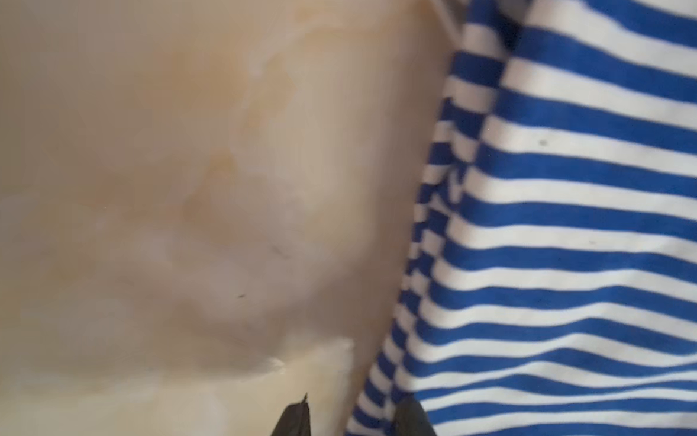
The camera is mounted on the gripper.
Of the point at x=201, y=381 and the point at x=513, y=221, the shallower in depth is the point at x=513, y=221.
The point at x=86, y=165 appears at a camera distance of 8.5 centimetres.
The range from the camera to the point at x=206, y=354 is 10.5 centimetres.
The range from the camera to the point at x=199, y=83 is 8.3 centimetres.
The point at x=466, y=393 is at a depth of 10.3 centimetres.
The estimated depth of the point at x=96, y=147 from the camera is 8.4 centimetres.
